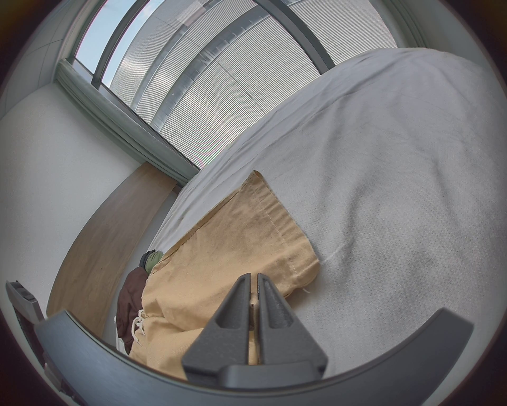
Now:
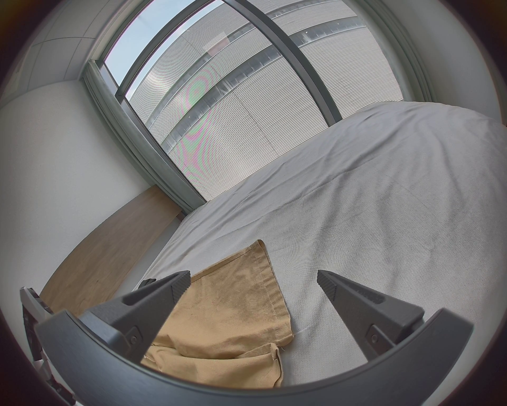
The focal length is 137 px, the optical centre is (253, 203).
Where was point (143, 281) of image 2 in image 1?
[143, 256]
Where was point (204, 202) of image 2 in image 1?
[199, 170]
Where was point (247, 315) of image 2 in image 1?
[247, 255]
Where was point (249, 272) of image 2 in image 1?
[247, 206]
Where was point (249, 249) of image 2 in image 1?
[245, 184]
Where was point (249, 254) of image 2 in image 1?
[245, 188]
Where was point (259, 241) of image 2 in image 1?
[255, 171]
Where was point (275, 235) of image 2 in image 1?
[274, 165]
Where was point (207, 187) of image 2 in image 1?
[201, 157]
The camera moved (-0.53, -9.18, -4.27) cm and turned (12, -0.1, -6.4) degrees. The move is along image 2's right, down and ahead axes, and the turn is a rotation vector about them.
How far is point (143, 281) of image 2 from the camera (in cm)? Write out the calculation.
Same point in image 1: (143, 256)
Lens distortion: too large to triangulate
Estimated depth ≈ 48.1 cm
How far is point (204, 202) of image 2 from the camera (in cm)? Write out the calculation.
Same point in image 1: (199, 170)
Lens distortion: small
Corrected for the turn = (199, 170) rotated by (-12, 0.1, 6.4) degrees = (203, 194)
Shift in y = 194 − 202 = -8 px, too small to triangulate
Estimated depth ≈ 133.0 cm
